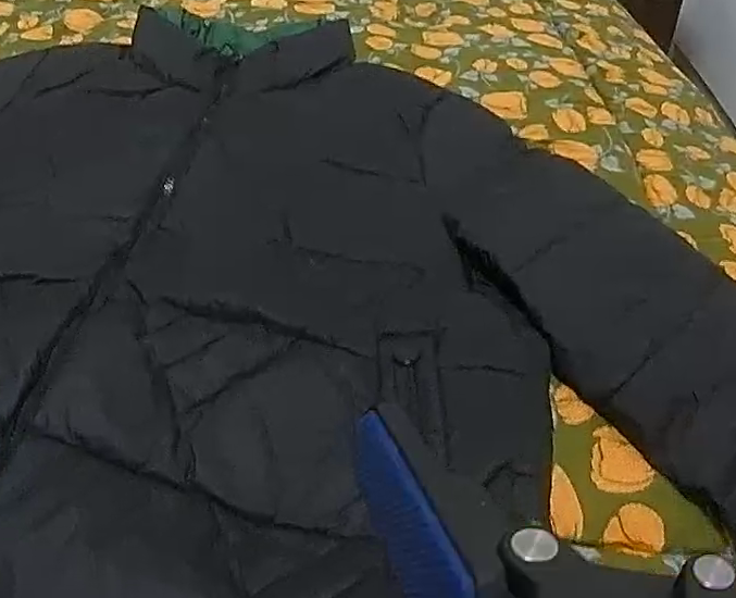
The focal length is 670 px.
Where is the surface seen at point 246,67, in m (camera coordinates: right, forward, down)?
(-0.104, 0.573, -0.207)

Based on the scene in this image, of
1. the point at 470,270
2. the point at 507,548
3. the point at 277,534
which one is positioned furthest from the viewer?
the point at 470,270

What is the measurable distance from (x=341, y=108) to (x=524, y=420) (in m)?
0.329

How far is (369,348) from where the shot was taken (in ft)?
1.195

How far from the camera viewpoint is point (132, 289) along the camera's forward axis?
370mm

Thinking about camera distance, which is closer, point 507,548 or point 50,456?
point 507,548

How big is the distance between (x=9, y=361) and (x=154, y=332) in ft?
0.260

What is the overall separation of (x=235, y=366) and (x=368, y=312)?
86mm

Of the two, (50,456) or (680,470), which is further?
(680,470)

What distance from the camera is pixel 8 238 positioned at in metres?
0.383

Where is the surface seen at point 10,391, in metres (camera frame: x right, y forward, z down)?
(-0.173, 0.297, 0.050)

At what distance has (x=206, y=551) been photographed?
262 millimetres

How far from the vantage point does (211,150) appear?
49.4 centimetres

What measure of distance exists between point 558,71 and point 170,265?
49.4 centimetres

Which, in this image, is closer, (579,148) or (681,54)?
(579,148)

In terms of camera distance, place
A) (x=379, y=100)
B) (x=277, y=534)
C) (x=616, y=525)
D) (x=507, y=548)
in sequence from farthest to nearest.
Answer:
(x=379, y=100) → (x=616, y=525) → (x=277, y=534) → (x=507, y=548)

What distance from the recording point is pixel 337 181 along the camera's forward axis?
1.597 ft

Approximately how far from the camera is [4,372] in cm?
30.4

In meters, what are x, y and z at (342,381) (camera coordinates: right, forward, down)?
(-0.012, 0.344, 0.042)

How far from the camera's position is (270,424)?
0.316 metres

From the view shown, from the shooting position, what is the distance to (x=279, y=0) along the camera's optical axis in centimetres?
76.0

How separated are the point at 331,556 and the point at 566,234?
28.2 centimetres

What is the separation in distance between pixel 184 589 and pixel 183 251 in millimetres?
224
